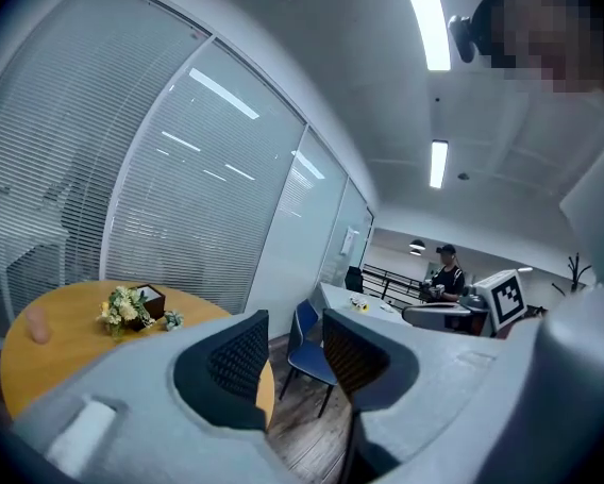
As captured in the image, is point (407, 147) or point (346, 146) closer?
point (346, 146)

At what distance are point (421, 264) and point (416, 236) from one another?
131.9 cm

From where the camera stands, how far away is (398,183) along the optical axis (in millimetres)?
3569

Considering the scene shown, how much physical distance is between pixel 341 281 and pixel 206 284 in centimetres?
256.8

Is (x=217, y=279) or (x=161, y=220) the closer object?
(x=161, y=220)

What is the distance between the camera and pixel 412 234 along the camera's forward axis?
3.609m

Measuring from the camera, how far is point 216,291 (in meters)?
1.159

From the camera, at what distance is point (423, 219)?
349.9 centimetres

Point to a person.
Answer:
[448, 277]

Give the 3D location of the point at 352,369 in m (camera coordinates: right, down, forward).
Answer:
(0.026, 0.068, 0.071)

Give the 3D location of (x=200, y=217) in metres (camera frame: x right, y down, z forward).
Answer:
(-0.663, -0.154, 0.939)

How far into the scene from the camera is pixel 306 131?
143.0 centimetres

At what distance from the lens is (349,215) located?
266.2 centimetres

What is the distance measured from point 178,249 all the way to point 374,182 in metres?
3.790

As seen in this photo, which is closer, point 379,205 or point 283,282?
point 283,282

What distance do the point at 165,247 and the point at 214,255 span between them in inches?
13.50

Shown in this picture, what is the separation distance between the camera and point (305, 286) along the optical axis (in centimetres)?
211.6

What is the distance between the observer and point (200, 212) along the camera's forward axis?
930 mm
